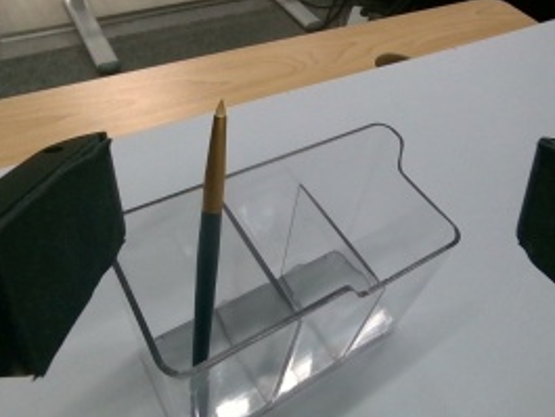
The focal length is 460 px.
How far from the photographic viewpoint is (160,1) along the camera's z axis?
168.2 cm

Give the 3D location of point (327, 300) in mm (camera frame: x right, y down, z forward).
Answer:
(16, 29, 143)

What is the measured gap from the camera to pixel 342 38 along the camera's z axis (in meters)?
0.477

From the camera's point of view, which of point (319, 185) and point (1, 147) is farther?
point (1, 147)

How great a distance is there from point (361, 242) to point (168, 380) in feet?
0.460

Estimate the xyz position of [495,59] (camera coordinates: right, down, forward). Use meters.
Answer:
(0.219, -0.150, 0.445)

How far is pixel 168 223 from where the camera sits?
0.173 metres

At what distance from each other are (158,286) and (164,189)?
107 millimetres

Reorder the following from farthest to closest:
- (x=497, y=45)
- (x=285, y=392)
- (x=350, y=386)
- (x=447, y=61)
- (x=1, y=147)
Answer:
(x=497, y=45) → (x=447, y=61) → (x=1, y=147) → (x=350, y=386) → (x=285, y=392)

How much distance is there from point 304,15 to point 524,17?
1261mm

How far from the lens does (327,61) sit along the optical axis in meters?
0.448

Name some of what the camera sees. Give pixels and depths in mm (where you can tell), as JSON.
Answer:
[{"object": "matt white desk", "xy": [524, 84], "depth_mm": 422}, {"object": "clear organizer", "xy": [313, 262]}, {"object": "smooth pencil", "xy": [210, 252], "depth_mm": 170}]

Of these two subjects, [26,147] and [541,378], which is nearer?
[541,378]

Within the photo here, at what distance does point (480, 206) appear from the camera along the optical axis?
0.316 meters

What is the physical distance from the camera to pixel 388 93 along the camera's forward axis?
39.0 centimetres

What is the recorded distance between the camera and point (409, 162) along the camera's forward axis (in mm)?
338

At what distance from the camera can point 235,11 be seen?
5.599 feet

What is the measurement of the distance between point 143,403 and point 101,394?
2.0cm
